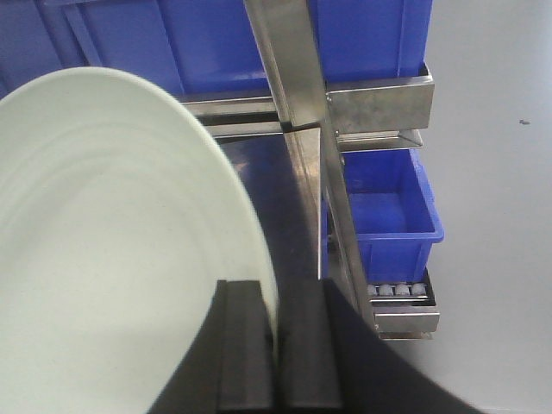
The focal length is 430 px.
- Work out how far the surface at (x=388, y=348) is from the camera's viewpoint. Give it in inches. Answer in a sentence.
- The surface at (x=388, y=348) has a depth from the camera of 3.4 inches.
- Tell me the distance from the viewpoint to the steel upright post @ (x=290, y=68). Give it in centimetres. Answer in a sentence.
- The distance from the camera to the steel upright post @ (x=290, y=68) is 47.2 centimetres.
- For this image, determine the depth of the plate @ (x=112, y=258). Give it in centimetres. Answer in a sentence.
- The range from the camera to the plate @ (x=112, y=258) is 16.5 centimetres.
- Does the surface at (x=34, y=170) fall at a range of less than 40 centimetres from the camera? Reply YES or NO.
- YES
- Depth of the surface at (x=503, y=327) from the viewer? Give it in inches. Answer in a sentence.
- The surface at (x=503, y=327) sits 43.0 inches from the camera.
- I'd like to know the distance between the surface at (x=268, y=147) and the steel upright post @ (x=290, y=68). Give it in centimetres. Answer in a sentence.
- The Euclidean distance from the surface at (x=268, y=147) to the steel upright post @ (x=290, y=68) measures 10.2 centimetres.
